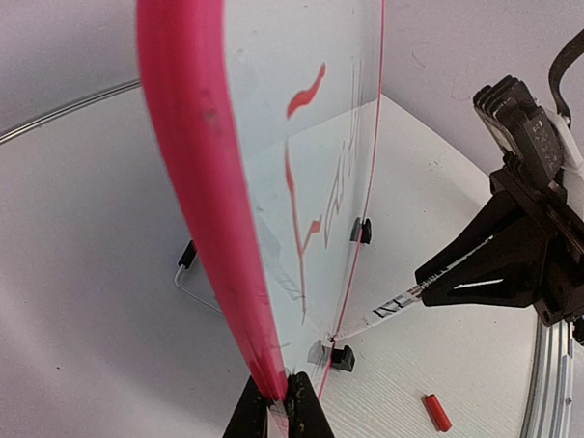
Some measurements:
The photo places point [356, 319] at a depth of 12.2 inches.
From where the picture was taken, point [514, 188] is about 6.8 inches away.
Along the camera's viewing axis, point [425, 42] is 24.0 inches out.
Point [21, 368] is at a depth of 7.0 inches.
The distance from the camera to point [17, 68] is 10.9 inches.
The estimated depth of point [460, 427] from the camera is 10.5 inches.
In camera coordinates, point [446, 387] has a depth of 11.5 inches.
From point [356, 319] to point [425, 42] it is 24.1 inches.
